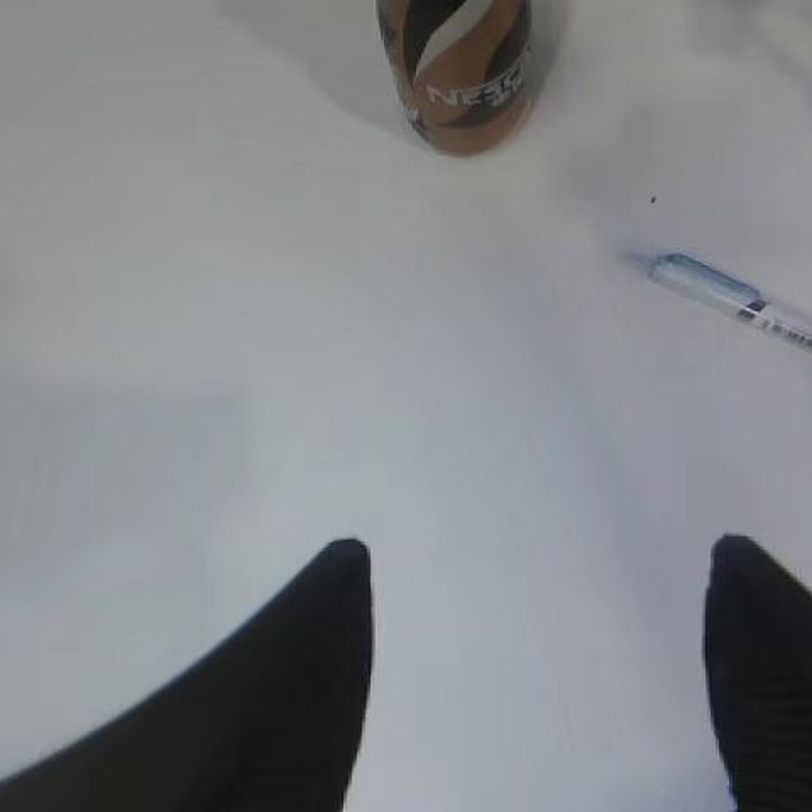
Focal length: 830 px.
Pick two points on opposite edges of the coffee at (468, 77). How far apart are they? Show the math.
True size ~ 5.5 cm
Endpoints: (393, 77), (532, 77)
Size in the image = 532 - 393 = 139 px
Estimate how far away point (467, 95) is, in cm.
31.6
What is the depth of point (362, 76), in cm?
38.1
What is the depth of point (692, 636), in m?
0.35
